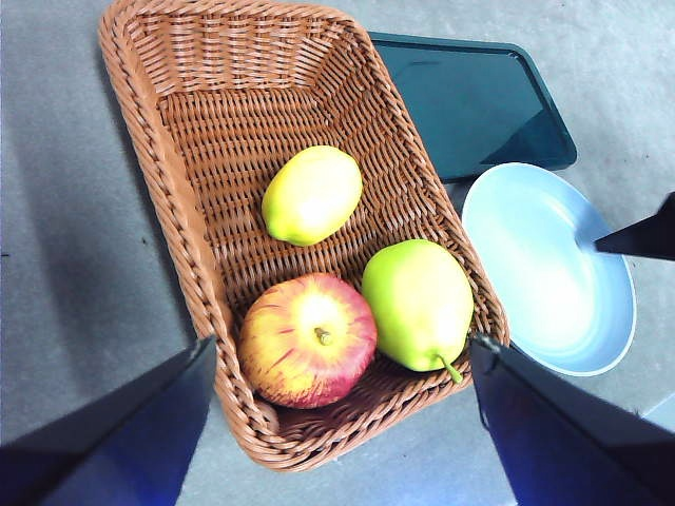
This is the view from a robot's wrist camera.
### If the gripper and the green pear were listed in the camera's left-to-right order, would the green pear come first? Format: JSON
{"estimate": "no"}

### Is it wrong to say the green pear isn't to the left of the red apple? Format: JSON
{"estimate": "no"}

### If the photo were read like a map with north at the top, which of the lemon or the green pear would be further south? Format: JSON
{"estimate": "the green pear"}

